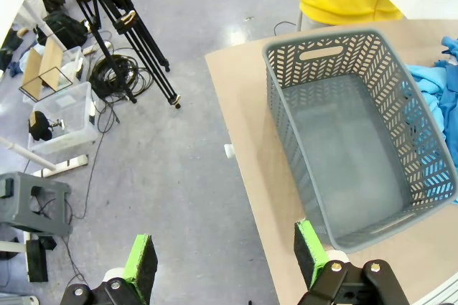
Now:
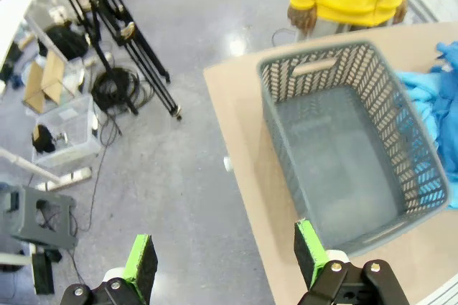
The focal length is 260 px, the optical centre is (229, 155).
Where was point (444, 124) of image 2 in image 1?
[451, 117]
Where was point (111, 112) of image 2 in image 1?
[109, 99]
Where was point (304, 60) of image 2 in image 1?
[309, 47]
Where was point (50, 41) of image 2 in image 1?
[49, 29]
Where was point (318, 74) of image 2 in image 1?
[324, 61]
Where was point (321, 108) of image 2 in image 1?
[327, 95]
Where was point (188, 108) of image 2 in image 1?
[187, 97]
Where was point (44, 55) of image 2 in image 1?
[43, 43]
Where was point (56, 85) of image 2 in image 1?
[54, 73]
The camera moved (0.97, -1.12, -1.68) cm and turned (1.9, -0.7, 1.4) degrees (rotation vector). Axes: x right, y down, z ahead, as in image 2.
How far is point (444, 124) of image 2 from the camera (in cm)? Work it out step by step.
Same point in image 1: (451, 117)
Lens distortion: too large to triangulate
Depth ≈ 35.6 cm
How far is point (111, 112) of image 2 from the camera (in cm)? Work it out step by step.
Same point in image 1: (109, 99)
Lens distortion: too large to triangulate
Depth ≈ 161.7 cm
